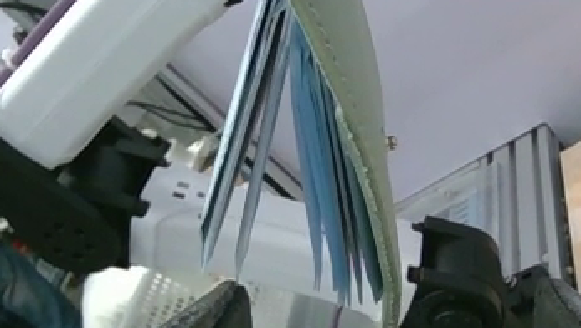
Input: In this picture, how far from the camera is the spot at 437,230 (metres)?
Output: 0.520m
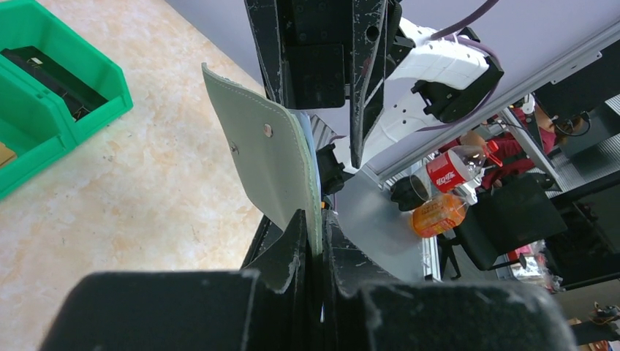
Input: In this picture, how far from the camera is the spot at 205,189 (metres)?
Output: 0.569m
